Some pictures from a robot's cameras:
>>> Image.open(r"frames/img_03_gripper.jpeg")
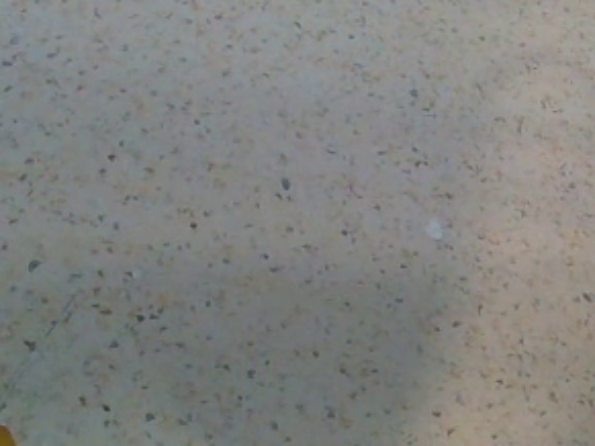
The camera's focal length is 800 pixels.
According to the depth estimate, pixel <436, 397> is 285 millimetres from the camera.
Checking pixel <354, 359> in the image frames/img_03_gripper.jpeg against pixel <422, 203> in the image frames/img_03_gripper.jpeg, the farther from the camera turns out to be pixel <422, 203> in the image frames/img_03_gripper.jpeg.
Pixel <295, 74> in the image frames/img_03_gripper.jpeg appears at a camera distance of 341 millimetres.
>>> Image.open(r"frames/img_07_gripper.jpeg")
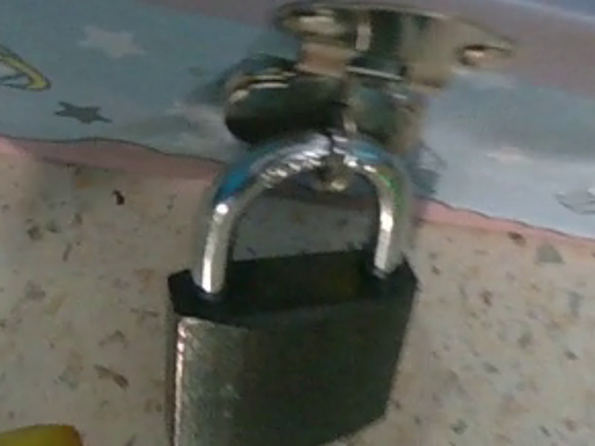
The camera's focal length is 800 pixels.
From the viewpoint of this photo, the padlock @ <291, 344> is 102 millimetres away.
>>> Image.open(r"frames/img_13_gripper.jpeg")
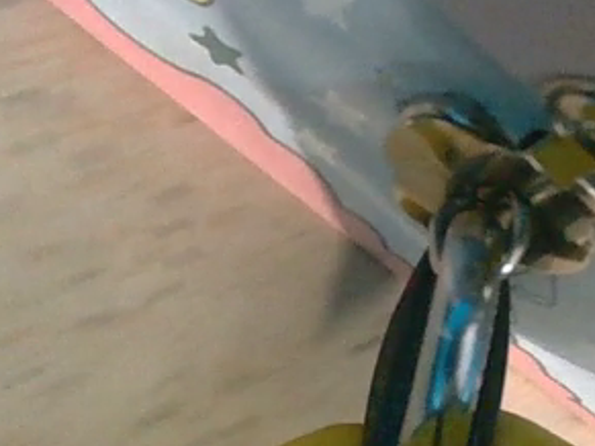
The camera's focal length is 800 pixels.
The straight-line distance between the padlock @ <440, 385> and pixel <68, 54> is 62 millimetres.
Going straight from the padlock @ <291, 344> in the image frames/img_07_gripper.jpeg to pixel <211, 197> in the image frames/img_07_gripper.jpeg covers 23 millimetres.
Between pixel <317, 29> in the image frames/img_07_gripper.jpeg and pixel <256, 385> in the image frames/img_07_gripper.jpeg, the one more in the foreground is pixel <317, 29> in the image frames/img_07_gripper.jpeg.
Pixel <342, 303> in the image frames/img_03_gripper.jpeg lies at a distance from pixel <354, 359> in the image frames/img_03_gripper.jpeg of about 21 millimetres.
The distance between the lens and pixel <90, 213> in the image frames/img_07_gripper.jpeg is 124 millimetres.
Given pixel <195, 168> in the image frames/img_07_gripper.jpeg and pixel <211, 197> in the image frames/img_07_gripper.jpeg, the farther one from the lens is pixel <195, 168> in the image frames/img_07_gripper.jpeg.
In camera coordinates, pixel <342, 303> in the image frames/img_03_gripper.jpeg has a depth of 293 millimetres.
